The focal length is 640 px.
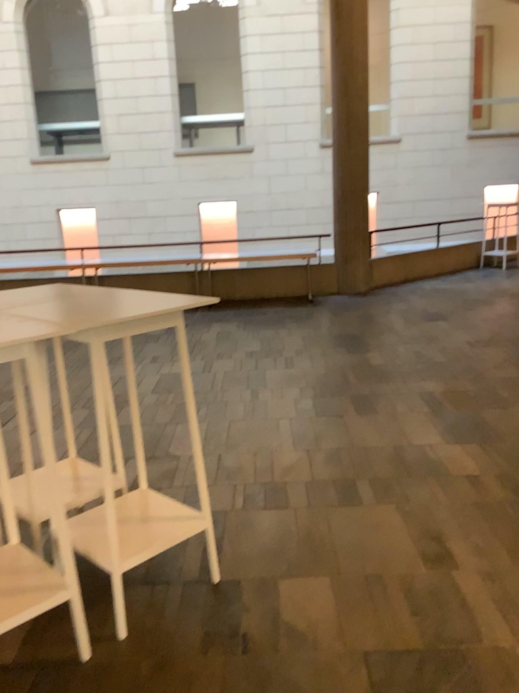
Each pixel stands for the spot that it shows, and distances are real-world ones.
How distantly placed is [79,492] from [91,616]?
614 millimetres

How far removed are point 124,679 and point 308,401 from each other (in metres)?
3.01

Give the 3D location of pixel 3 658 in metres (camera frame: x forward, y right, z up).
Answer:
(2.26, -0.91, -1.11)

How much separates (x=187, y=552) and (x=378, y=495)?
1095 millimetres

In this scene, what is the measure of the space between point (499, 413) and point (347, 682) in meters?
2.84

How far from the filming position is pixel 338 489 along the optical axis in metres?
3.47

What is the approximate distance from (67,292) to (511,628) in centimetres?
206

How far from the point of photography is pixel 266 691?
2.05m

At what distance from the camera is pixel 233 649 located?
2255mm

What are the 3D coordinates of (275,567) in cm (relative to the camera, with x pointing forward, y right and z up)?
(274, 7, -94)

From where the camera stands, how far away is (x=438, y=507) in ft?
10.5

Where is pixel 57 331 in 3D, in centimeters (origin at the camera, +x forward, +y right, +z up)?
(217, -68, 5)

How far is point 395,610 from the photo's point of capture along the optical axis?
2.43m

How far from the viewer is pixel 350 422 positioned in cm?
447

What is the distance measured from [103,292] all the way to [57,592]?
1122mm

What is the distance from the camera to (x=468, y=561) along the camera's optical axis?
8.91 feet

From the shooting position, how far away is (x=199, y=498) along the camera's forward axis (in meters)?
2.53

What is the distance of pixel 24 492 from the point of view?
2867mm
